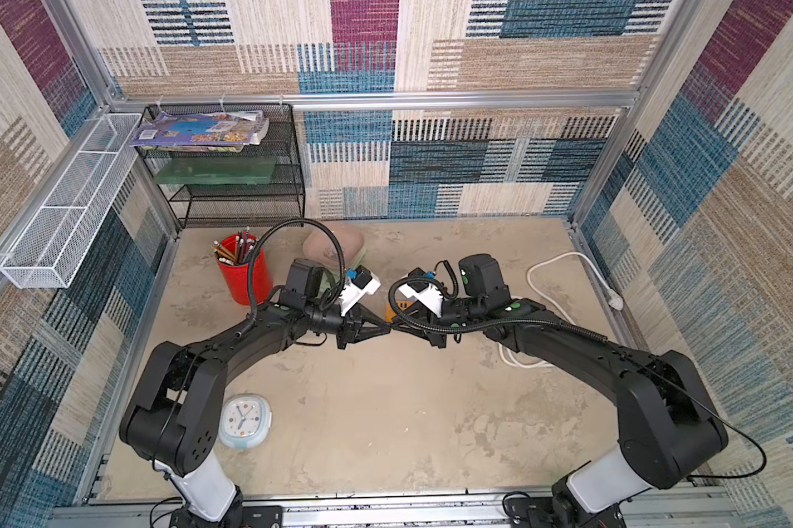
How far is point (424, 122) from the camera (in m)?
1.03
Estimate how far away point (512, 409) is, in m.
0.89
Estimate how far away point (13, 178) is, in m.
0.70
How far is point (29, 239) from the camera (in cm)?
69.0
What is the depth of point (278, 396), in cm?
91.3
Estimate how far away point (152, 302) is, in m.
1.12
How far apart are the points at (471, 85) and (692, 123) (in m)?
0.44
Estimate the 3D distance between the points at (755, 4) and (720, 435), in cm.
70.8
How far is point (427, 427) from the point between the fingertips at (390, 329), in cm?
22.9
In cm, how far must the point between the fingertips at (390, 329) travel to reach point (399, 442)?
23.1
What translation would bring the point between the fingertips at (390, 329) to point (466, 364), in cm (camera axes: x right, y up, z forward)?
18.2, -10.1, 13.4
